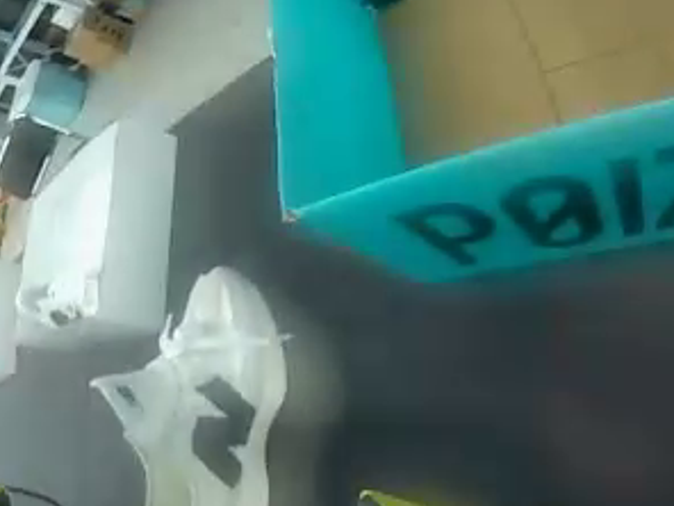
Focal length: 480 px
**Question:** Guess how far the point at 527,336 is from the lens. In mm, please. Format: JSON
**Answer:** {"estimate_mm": 315}

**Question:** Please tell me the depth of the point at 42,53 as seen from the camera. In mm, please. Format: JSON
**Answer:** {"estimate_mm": 3427}

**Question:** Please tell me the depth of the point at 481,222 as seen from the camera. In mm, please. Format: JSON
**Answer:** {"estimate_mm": 254}

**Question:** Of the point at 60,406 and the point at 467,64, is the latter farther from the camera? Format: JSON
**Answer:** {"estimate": false}

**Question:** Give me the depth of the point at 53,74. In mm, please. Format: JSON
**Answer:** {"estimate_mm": 3123}

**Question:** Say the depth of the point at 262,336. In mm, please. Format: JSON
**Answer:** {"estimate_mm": 435}

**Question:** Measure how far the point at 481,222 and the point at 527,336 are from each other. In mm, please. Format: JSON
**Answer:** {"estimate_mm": 108}

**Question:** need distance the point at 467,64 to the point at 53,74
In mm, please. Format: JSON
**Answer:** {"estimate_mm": 3769}

